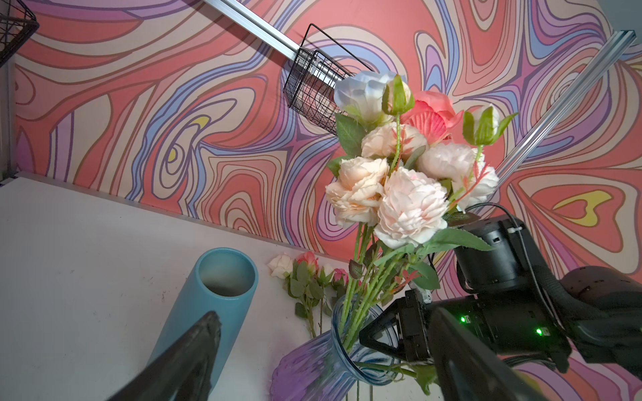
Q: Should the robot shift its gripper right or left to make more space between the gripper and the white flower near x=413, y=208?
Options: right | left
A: left
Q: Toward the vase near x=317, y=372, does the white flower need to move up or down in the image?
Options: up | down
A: down
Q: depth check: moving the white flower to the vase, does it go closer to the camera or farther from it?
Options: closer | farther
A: farther
